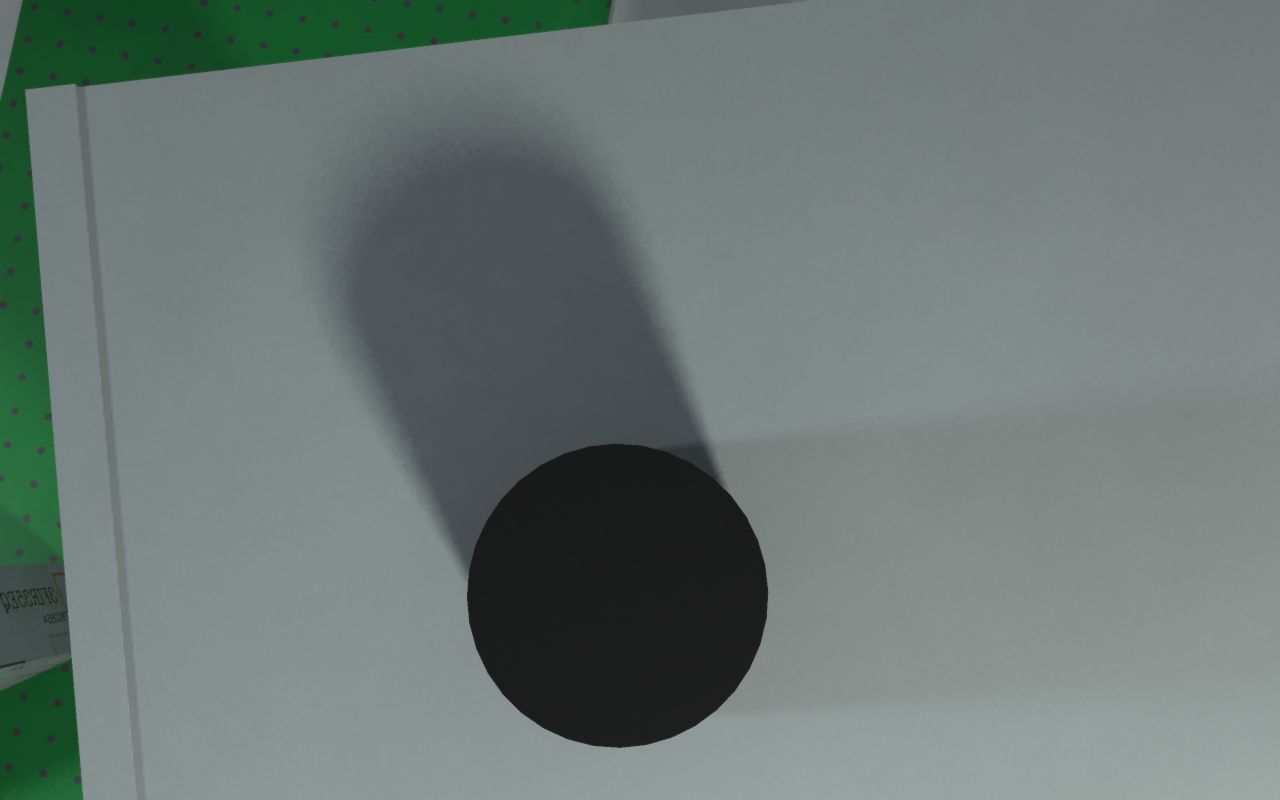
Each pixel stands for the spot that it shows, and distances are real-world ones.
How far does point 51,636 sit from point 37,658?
0.019m

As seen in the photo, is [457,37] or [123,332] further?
[457,37]

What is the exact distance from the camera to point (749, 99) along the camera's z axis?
9.53 inches

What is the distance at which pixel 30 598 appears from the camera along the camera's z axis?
1.663 feet

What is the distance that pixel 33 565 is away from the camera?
0.521 m

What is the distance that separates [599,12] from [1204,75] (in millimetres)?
368

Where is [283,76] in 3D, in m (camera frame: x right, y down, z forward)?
(-0.065, -0.059, 0.243)

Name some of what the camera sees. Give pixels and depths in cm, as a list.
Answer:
- cylinder [617,595]: 20.6 cm

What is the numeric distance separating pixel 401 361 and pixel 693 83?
73 mm

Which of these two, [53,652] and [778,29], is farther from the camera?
[53,652]

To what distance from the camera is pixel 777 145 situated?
241 mm

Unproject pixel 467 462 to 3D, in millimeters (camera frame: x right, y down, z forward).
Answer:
(-31, 11, 236)

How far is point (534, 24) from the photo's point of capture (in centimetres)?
57.3

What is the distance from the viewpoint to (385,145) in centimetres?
24.1

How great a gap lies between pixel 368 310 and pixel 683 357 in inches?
2.24

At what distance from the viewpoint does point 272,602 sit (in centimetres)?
23.4

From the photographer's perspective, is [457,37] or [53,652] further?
[457,37]

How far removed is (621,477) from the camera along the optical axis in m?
0.207
